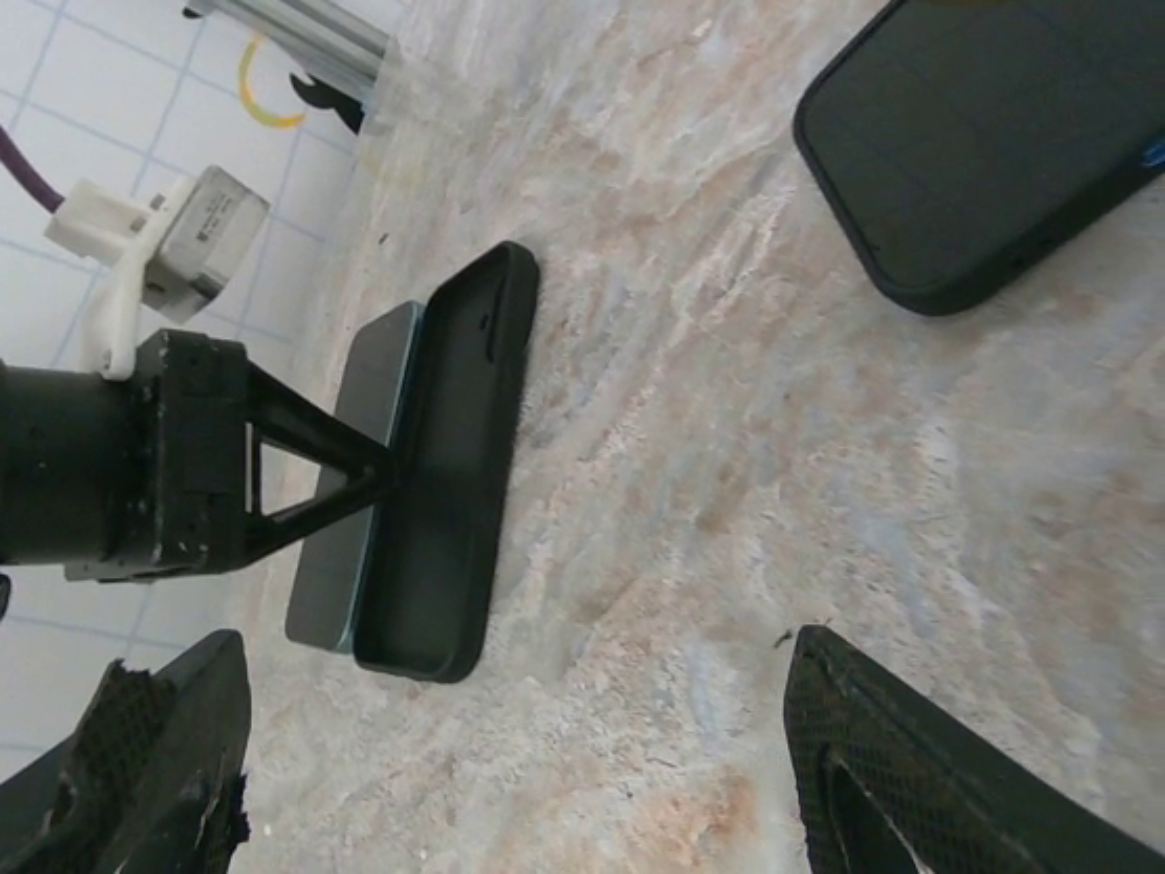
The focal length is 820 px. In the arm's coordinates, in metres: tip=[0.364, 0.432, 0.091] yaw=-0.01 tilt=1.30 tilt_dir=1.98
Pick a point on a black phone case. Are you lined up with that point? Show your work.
Black phone case: at (436, 541)
Going straight down, the gripper lands at: (923, 753)
Error right in the picture ≈ -0.147 m
Error up in the picture ≈ 0.089 m
Picture right, in the arm's axes = (cos(yaw), sin(yaw)) = (cos(-0.01), sin(-0.01)) = (1.000, -0.010)
Picture up, in the arm's axes = (-sin(yaw), cos(yaw)) = (0.010, 1.000)
Move = error right * picture right + error up * picture up = -0.147 * (1.000, -0.010) + 0.089 * (0.010, 1.000) = (-0.146, 0.090) m
Goal = tip + move = (0.364, 0.432) + (-0.146, 0.090) = (0.218, 0.522) m
Length of the move = sqrt((-0.146)^2 + 0.090^2) = 0.172 m
Lined up (within 0.02 m)? 0.172 >= 0.02, so no
